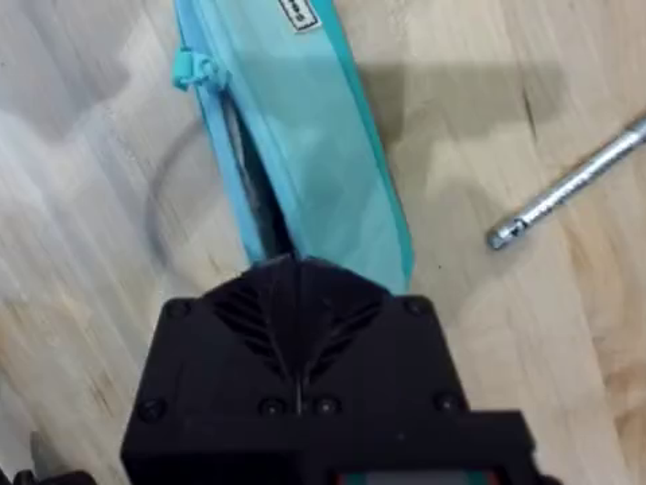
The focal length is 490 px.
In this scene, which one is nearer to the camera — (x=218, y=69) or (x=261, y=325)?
(x=261, y=325)

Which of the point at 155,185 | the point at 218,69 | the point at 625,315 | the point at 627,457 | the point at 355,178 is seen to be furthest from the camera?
the point at 627,457

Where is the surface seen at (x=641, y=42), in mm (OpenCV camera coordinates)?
(171, -108, 274)

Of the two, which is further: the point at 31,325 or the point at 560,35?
the point at 31,325

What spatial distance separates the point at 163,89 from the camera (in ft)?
0.938

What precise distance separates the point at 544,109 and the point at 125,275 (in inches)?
10.97

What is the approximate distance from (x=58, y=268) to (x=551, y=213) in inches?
12.47

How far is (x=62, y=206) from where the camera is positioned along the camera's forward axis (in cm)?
31.0

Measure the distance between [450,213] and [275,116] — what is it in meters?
0.140

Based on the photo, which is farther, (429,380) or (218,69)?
(218,69)

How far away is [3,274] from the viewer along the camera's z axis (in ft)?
1.071

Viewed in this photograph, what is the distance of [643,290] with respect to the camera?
31.9 centimetres

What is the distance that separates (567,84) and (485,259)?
4.33 inches

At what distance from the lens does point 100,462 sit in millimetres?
377

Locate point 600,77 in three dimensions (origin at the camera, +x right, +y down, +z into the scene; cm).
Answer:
(15.3, -9.1, 28.0)

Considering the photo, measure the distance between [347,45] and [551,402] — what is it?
0.889ft

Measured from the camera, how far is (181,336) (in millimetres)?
139

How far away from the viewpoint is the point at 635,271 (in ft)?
1.036

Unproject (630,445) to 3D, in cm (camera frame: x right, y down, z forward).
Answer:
(21.3, 14.1, 35.7)

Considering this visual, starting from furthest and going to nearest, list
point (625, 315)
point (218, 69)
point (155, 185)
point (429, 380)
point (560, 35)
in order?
point (625, 315) → point (155, 185) → point (560, 35) → point (218, 69) → point (429, 380)

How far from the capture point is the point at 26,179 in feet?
1.001

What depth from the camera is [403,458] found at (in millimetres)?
95

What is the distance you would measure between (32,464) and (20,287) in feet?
0.506
